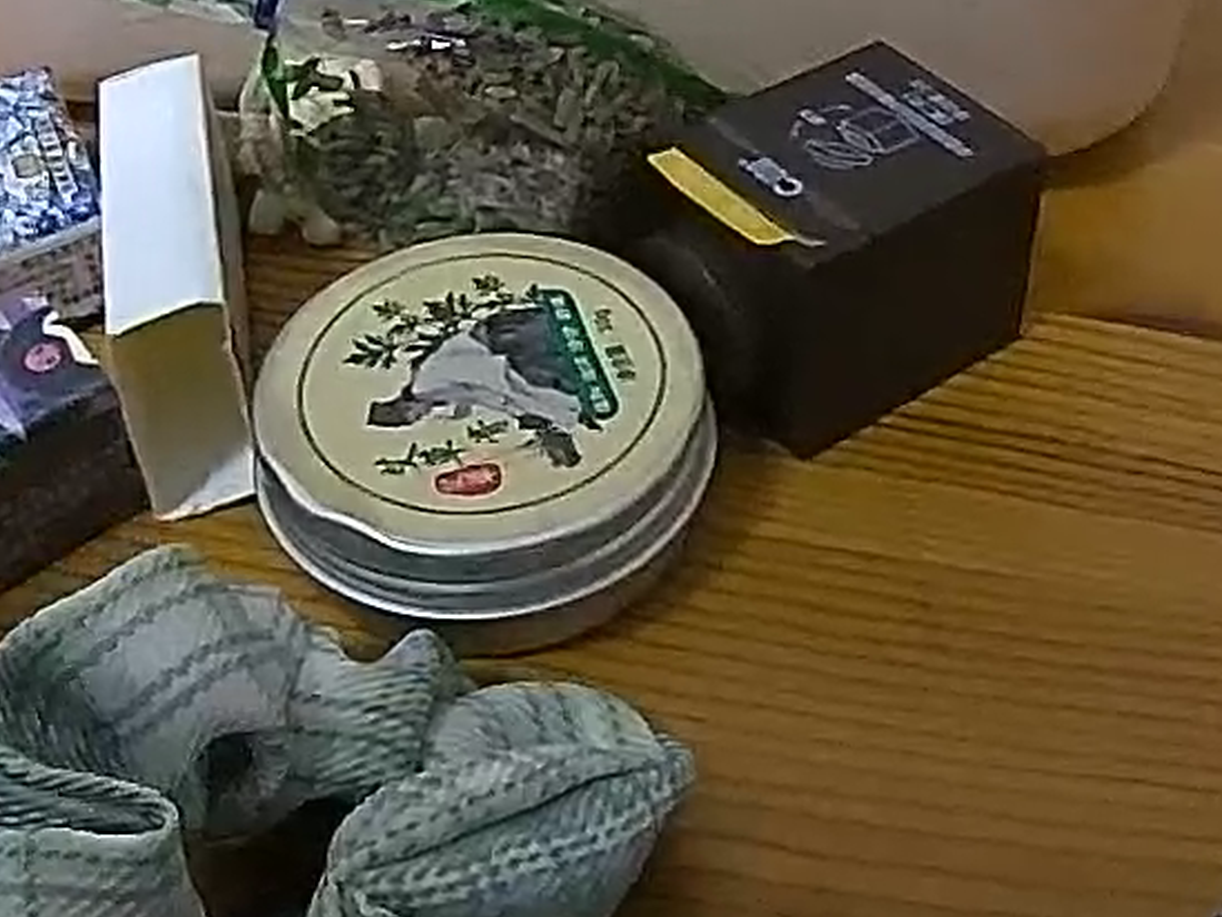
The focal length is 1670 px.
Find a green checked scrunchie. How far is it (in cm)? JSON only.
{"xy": [161, 713], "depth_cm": 13.0}
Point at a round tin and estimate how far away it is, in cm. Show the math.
Position in the image: (481, 432)
Edge pixels: (256, 461), (715, 427)
Apparent size = √((715 − 256)² + (461 − 427)²) = 460 px
Real size ≈ 5.2 cm
Depth = focal length × real size ÷ apparent size = 1670 × 5.2 ÷ 460 = 18.9 cm
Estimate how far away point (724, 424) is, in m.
0.21
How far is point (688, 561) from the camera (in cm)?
19.9
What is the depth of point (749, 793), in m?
0.18
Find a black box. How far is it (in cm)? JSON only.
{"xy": [840, 230], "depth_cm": 19.0}
